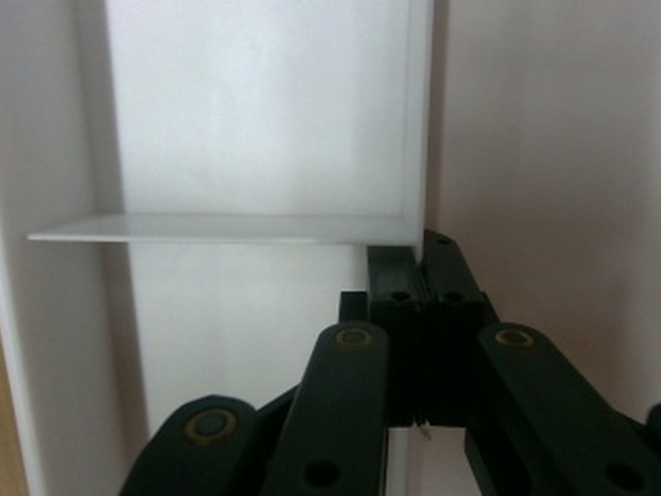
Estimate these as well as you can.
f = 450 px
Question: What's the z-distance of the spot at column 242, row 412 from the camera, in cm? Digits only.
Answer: 6.3

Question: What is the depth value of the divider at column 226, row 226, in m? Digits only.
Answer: 0.166

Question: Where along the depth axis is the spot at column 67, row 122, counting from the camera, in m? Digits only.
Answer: 0.170

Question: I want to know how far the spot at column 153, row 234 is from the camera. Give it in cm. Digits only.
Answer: 15.5

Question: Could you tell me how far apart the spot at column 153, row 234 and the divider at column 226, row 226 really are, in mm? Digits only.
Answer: 24

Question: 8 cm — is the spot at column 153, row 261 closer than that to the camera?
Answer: No.

